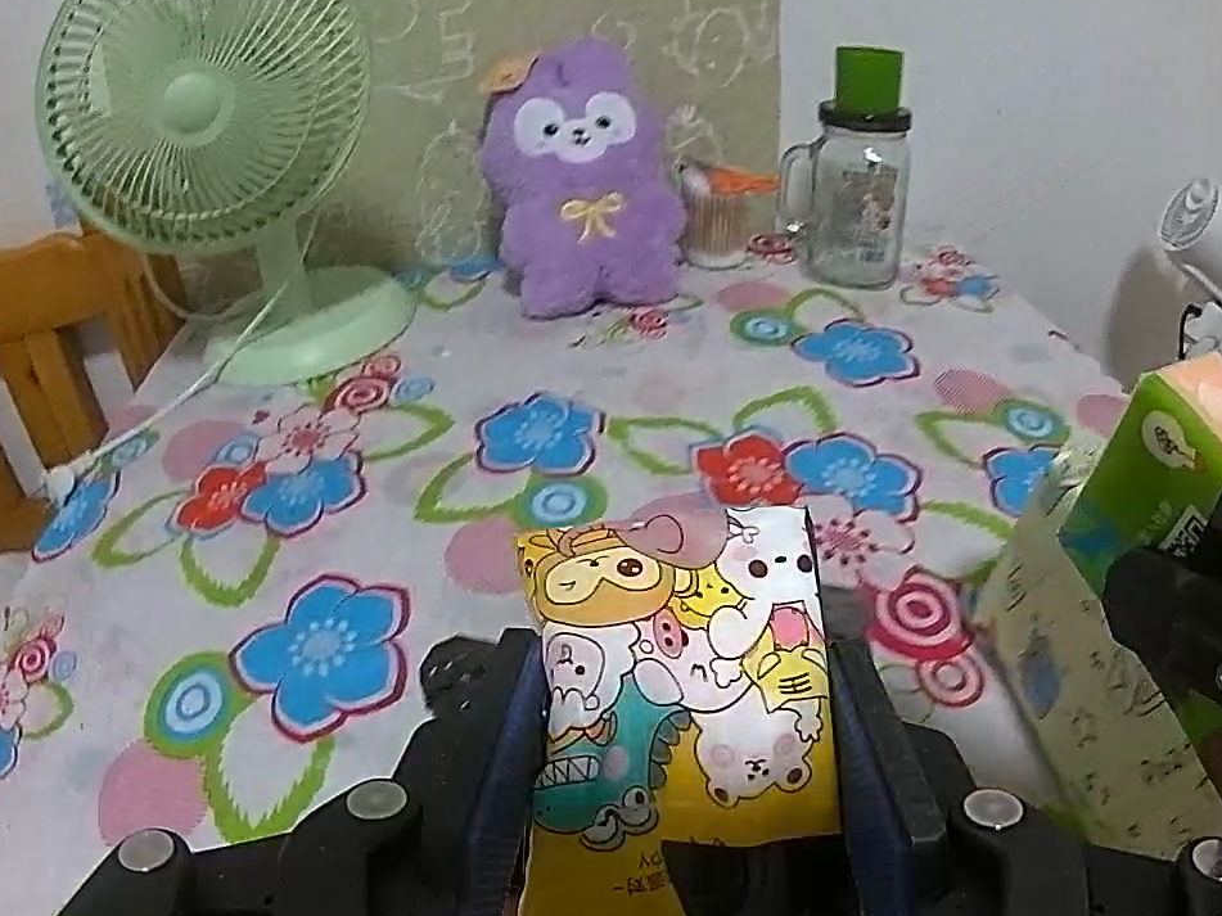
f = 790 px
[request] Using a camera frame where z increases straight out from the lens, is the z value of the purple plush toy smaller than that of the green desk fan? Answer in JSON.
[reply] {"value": "no"}
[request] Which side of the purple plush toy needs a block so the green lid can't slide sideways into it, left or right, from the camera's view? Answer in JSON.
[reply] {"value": "right"}
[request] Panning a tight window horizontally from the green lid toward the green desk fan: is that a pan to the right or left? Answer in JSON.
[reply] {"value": "left"}
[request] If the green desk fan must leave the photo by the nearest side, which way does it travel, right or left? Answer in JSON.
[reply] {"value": "left"}
